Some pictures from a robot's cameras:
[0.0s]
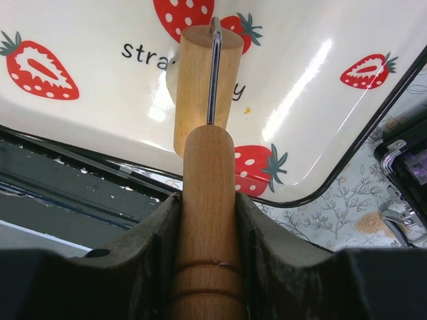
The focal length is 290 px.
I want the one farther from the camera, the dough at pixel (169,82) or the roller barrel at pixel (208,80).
The dough
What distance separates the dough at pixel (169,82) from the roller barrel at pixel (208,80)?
Around 8.3 centimetres
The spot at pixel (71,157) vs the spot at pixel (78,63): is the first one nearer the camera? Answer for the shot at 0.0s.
No
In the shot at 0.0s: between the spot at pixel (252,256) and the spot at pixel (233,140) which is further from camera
The spot at pixel (233,140)
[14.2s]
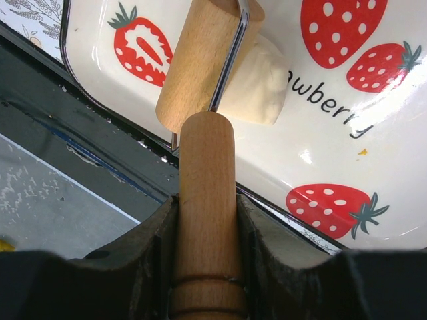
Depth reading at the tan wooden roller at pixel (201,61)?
Around 16.6 centimetres
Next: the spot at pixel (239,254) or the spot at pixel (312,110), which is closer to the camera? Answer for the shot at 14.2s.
The spot at pixel (239,254)
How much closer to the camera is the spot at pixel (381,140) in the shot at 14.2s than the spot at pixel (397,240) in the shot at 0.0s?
16.8 centimetres
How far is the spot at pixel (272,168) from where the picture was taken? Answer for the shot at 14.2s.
Around 25.9 centimetres
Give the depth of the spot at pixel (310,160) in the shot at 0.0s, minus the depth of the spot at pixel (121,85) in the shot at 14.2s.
6.2 centimetres
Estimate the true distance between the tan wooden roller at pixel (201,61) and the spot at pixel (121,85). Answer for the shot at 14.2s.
Around 10.5 centimetres
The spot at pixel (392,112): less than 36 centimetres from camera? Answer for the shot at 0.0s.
Yes
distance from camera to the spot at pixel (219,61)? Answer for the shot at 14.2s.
Around 16.4 centimetres
